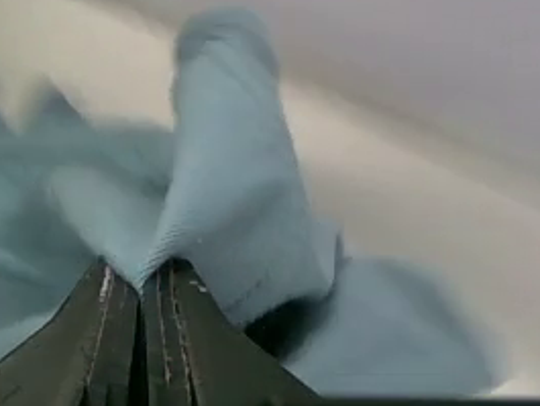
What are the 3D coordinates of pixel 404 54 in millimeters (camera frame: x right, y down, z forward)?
(95, -109, 599)

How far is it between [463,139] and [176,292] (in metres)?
0.50

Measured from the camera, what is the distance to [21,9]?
0.60m

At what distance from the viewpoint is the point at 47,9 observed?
0.60 m

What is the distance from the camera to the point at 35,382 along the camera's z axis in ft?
0.27

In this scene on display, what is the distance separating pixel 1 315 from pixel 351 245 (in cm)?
23.4

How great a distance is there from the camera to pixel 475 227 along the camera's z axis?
1.865ft

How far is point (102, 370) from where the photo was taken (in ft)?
0.31

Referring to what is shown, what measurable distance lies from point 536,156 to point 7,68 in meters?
0.39

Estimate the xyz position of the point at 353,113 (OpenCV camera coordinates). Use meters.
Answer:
(0.058, -0.065, 0.594)

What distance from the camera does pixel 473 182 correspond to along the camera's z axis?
58.2 centimetres

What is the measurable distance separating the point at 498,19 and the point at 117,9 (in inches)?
10.81

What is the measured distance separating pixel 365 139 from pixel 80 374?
0.51m

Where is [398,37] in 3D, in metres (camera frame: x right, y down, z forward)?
(0.089, -0.118, 0.586)

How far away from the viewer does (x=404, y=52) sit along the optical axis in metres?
0.60

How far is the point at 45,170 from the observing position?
0.51 m

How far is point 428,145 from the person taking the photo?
23.20 inches
